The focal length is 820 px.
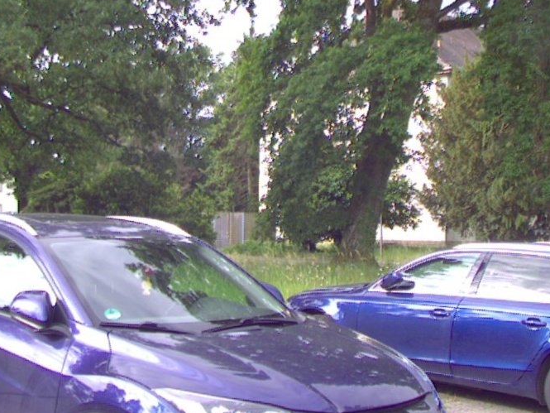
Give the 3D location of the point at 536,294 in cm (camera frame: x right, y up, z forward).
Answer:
(217, -72, 723)

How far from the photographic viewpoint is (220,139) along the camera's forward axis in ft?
232

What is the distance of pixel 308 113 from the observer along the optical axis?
77.7ft

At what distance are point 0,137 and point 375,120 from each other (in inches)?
546

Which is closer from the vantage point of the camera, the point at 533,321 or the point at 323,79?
the point at 533,321

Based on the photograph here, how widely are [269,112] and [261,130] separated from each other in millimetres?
3034

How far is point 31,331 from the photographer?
12.5ft

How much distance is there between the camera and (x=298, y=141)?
23.4 meters

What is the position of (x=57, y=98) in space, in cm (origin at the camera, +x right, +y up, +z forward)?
(-667, 315, 2454)

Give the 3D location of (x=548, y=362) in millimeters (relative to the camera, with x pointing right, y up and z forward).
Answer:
(2216, -1234, 7027)

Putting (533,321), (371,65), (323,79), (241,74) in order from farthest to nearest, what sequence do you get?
(241,74)
(323,79)
(371,65)
(533,321)

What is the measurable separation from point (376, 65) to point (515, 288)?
15.0m

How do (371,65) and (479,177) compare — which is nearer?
(371,65)

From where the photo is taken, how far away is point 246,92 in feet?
109

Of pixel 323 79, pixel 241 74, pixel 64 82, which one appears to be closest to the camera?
pixel 323 79

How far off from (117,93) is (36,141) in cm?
520

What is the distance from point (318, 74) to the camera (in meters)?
24.6

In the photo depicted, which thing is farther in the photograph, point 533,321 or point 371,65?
point 371,65

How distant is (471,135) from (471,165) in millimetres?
1802

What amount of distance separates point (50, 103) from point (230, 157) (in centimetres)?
4342

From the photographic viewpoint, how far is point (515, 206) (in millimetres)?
41670

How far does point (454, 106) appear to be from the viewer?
44.7 metres

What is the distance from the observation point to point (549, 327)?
696 centimetres
